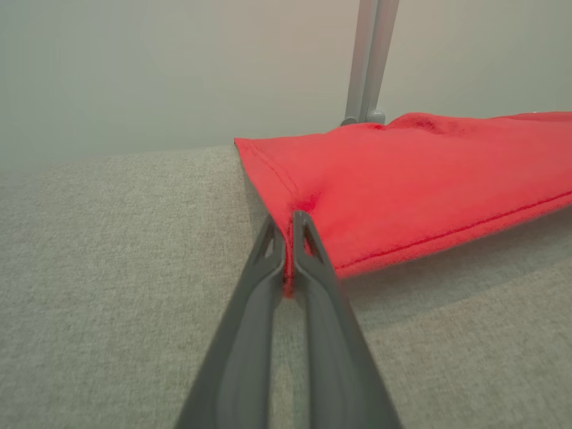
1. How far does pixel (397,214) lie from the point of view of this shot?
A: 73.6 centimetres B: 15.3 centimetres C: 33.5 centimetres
B
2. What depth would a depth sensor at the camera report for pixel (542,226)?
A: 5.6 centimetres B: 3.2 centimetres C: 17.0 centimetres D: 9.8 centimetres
C
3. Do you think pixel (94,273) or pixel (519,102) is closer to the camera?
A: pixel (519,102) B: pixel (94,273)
B
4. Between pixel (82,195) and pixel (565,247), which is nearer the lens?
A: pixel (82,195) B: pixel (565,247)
B
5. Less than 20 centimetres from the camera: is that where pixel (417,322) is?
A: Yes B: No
A
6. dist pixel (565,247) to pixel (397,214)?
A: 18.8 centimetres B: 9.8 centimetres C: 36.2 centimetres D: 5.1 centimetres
B
